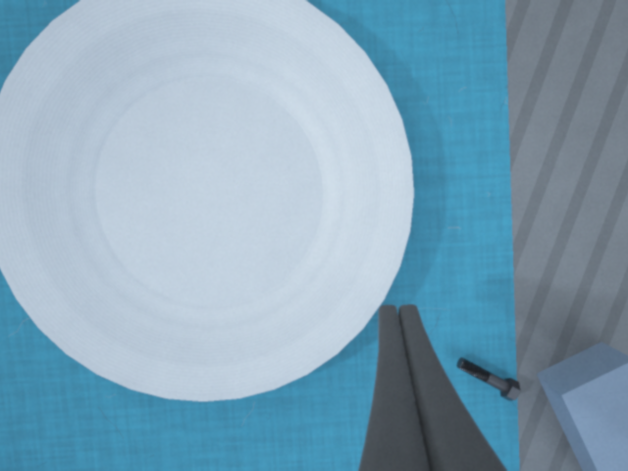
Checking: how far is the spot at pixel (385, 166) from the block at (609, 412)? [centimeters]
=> 15.0 cm.
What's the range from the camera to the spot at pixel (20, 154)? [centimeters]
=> 18.6 cm.
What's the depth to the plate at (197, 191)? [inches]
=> 7.5 in.
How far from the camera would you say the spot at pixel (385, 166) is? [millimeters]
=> 172 mm.
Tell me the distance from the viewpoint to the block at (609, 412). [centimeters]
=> 16.2 cm.
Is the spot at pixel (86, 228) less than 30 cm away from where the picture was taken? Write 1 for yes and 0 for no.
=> 1
